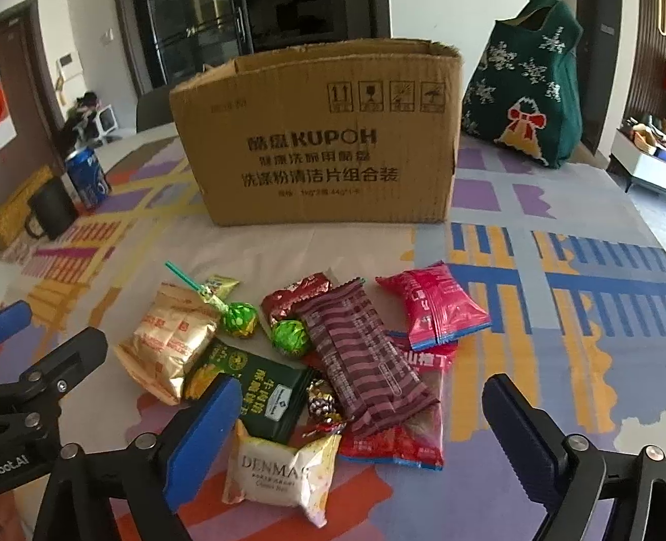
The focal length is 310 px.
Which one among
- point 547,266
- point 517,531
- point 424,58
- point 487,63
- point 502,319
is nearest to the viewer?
point 517,531

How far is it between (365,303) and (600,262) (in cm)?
23.0

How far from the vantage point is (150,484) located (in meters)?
0.05

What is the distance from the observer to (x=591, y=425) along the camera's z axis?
0.13m

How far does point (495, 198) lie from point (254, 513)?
341 millimetres

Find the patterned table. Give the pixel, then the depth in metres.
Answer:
(586, 290), 0.196 metres

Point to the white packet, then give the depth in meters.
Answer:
(276,474), 0.123 meters

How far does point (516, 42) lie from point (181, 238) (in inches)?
17.95

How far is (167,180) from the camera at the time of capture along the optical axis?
0.44 meters

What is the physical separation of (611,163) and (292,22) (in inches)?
136.87

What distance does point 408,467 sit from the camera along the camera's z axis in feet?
0.46

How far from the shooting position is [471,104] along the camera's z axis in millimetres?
359

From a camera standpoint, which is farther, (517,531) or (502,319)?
(502,319)

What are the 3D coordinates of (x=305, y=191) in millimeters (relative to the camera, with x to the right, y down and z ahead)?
(-24, -69, 266)

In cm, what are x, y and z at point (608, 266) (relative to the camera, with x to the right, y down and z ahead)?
(25.4, -0.7, 20.7)

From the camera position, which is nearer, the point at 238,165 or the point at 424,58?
the point at 424,58

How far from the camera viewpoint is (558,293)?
0.656 ft

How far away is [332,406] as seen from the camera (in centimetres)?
15.2

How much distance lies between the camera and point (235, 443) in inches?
5.58
